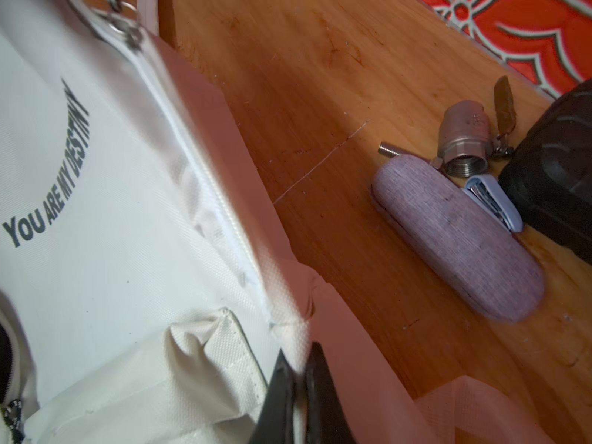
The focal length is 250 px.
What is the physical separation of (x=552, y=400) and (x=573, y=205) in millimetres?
145

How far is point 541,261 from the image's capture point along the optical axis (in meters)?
0.230

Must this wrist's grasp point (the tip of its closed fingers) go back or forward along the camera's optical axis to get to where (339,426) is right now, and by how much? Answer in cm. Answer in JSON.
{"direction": "back", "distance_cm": 3.6}

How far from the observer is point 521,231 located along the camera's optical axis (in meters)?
0.240

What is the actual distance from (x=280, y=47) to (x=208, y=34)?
112 millimetres

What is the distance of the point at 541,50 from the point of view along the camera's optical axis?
11.58 inches

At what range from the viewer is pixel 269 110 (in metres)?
0.306

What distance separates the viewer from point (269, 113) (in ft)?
1.001

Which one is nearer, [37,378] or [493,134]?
[37,378]

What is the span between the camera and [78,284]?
0.177 metres

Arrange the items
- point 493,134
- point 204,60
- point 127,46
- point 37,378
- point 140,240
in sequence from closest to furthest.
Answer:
point 127,46, point 140,240, point 37,378, point 493,134, point 204,60

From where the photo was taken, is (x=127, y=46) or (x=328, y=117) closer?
(x=127, y=46)

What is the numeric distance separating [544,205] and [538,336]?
0.104 m

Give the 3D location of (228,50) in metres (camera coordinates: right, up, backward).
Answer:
(-0.095, 0.228, -0.347)

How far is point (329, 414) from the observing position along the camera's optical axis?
6.3 centimetres

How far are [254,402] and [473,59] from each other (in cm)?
42.1

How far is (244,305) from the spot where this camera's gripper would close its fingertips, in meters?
0.031

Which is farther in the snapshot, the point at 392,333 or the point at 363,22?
the point at 363,22

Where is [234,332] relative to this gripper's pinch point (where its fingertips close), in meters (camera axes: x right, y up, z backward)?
(-0.028, 0.001, -0.018)

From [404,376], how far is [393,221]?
4.88 inches

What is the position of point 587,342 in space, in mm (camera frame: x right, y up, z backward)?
(245, -95, -207)

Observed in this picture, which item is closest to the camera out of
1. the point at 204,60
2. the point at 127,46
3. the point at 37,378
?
the point at 127,46

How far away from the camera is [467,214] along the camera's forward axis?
0.212 m

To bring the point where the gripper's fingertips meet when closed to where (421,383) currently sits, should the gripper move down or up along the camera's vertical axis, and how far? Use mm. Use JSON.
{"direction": "down", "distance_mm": 76}

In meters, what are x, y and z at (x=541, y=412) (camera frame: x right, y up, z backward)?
(0.192, -0.139, -0.195)

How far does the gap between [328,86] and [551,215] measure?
10.23 inches

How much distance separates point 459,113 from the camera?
24.3 centimetres
